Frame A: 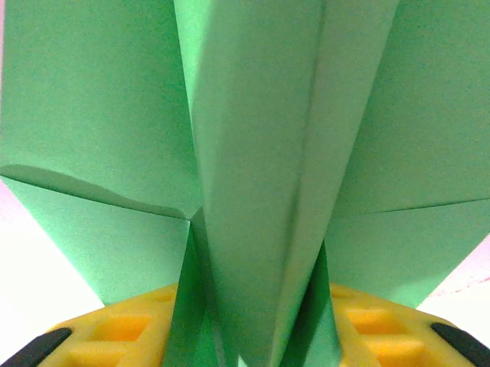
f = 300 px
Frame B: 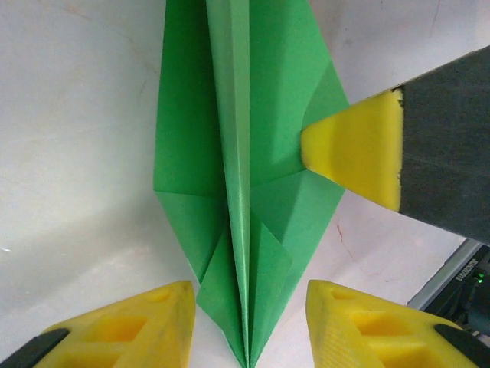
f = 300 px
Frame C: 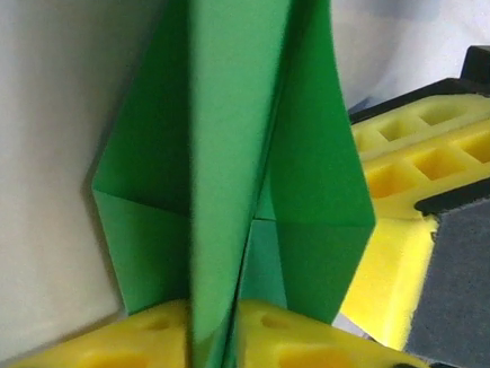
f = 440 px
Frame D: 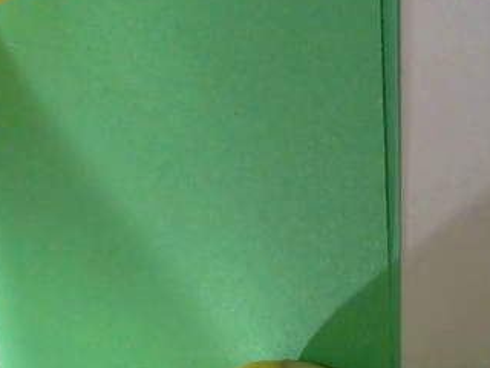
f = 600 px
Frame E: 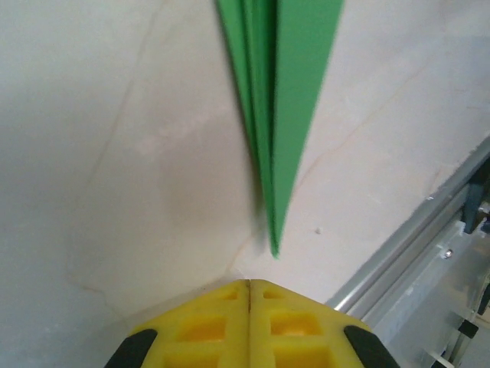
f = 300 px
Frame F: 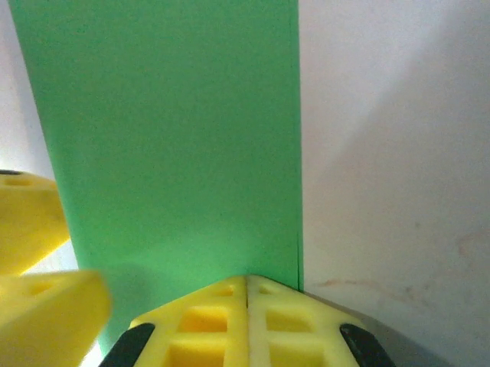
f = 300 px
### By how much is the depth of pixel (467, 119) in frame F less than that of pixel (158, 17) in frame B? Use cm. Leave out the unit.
5.3

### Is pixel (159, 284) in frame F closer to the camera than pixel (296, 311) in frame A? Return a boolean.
False

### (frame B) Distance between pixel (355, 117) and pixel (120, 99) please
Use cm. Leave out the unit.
7.6

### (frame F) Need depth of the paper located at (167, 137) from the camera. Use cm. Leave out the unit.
8.9

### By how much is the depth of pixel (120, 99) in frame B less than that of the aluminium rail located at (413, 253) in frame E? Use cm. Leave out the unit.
11.1

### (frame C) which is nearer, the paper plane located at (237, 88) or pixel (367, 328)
paper plane located at (237, 88)

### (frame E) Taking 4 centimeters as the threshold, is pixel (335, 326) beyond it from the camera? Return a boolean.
True

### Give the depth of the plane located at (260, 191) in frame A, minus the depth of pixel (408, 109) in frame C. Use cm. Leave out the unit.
-5.7

